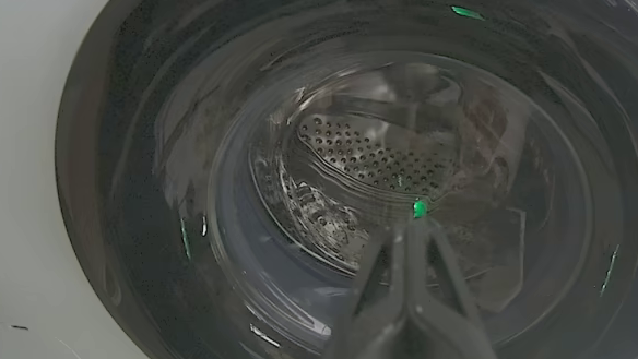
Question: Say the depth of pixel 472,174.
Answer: 17.7 inches.

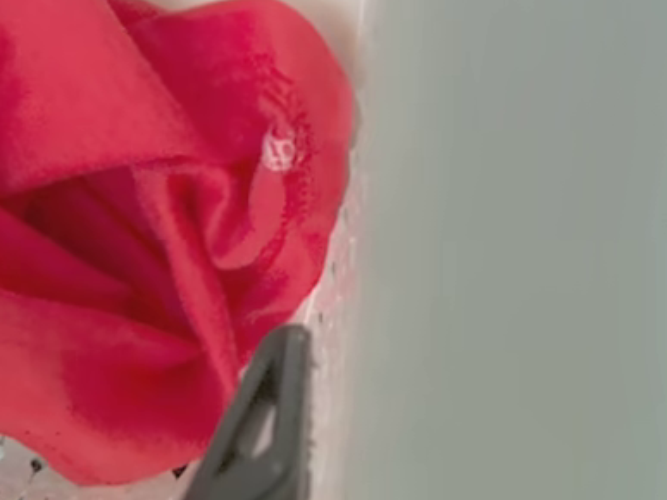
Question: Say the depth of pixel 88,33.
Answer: 7.4 inches.

